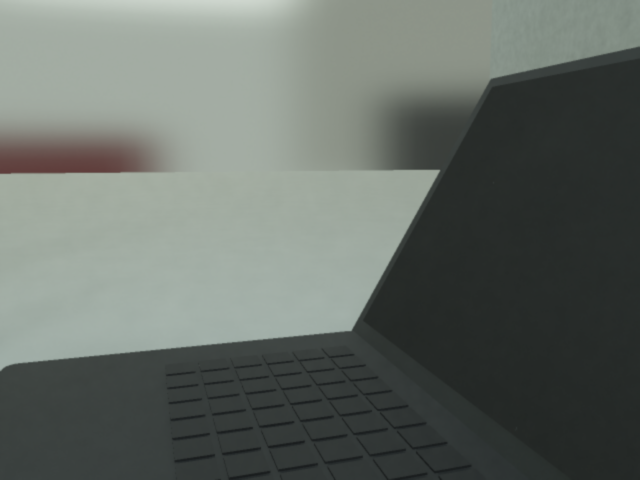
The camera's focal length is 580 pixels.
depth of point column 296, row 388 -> Depth: 30.4 cm.
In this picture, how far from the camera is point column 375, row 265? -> 69.7 cm.
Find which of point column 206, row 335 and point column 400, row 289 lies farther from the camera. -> Point column 206, row 335.
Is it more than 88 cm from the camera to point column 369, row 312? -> no
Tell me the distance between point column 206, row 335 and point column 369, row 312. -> Roughly 12.6 cm in a straight line.
